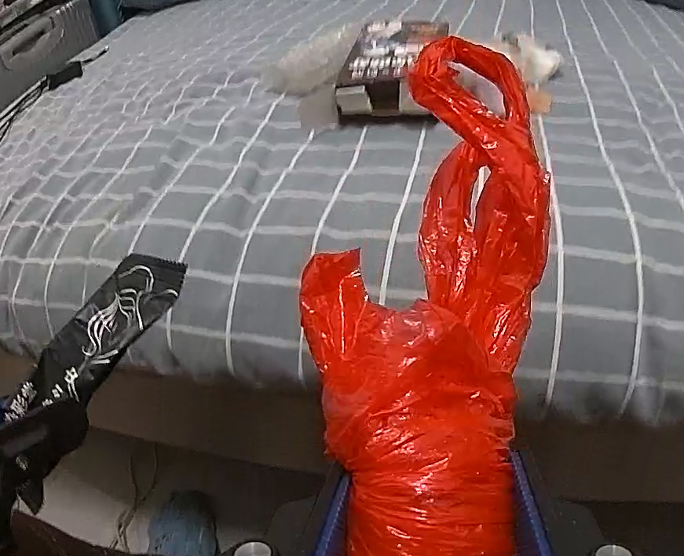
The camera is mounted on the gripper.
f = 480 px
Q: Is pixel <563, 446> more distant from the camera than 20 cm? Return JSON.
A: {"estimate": true}
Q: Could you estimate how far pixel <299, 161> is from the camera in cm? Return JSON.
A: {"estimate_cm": 38.0}
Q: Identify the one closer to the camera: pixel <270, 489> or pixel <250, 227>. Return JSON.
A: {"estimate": "pixel <250, 227>"}
